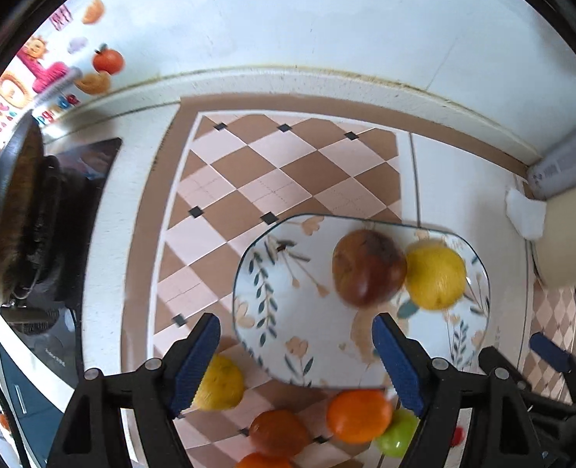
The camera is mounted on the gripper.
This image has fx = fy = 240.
Q1. How far away from the viewer does point (202, 88) sit? Reply in plain English.
A1. 27.6 cm or so.

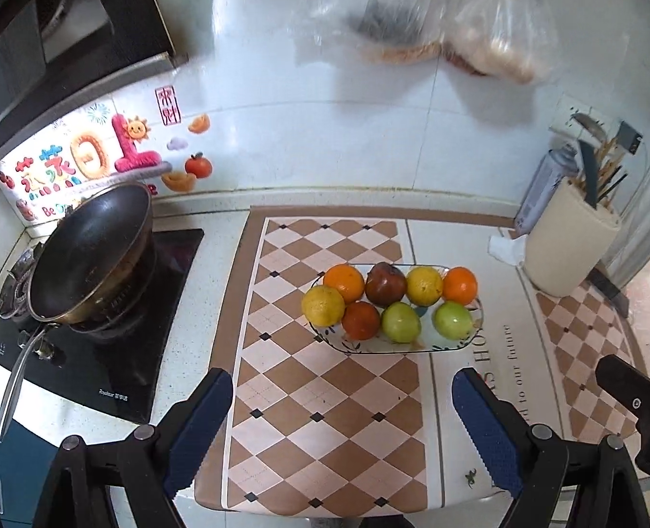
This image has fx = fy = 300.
Q2. How far away from the viewer does point (492, 189) sit? Reply in plain English.
A2. 57.0 cm or so.

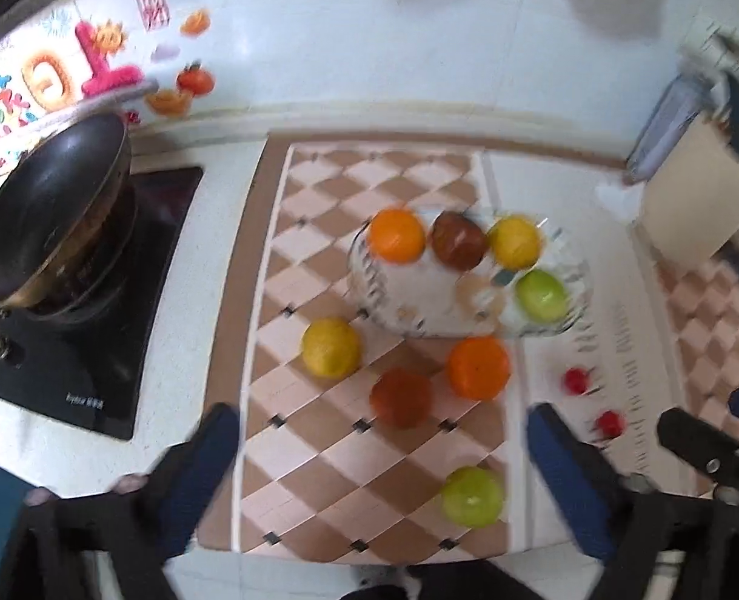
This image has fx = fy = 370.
Q3. How far away from the viewer does point (495, 494) sit? Reply in plain English.
A3. 27.9 cm or so.

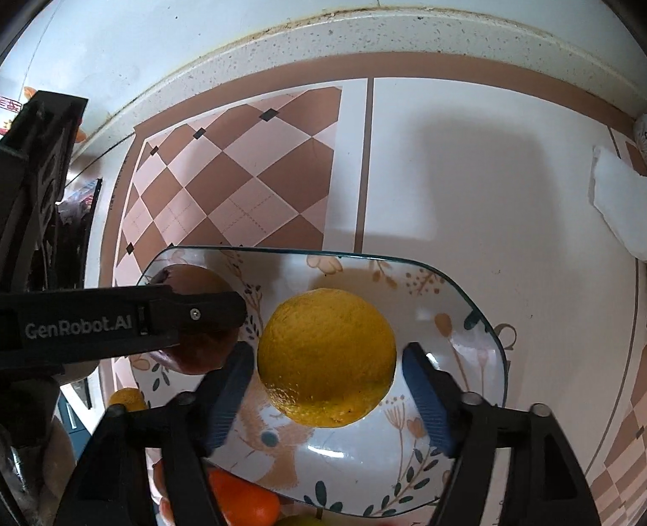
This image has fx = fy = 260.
Q4. How far away from the viewer does point (210, 423) sit? Reply in plain English.
A4. 6.4 cm or so.

